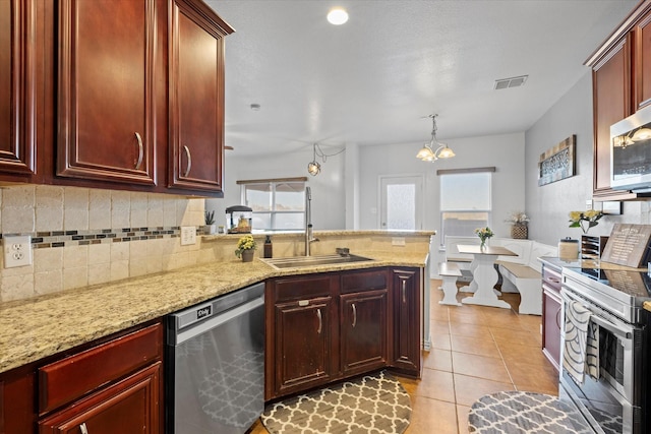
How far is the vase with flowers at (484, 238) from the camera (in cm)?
422.3
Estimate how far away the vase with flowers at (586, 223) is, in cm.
246.3
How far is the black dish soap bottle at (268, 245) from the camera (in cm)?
240.6
